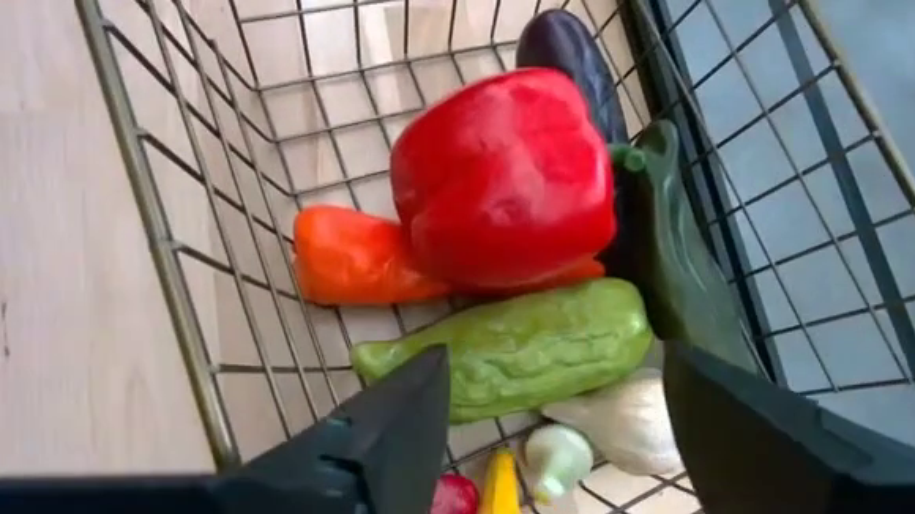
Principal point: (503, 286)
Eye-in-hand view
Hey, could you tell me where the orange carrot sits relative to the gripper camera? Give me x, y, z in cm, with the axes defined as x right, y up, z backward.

(-6.0, 1.0, -20.8)

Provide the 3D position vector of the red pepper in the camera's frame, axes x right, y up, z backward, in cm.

(0.0, 3.7, -17.4)

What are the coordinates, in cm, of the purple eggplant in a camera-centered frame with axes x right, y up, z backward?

(3.3, 9.9, -23.0)

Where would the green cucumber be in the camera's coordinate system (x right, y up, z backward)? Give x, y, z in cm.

(0.1, -2.7, -20.6)

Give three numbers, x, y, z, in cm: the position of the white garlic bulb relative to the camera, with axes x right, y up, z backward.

(5.6, -6.3, -22.3)

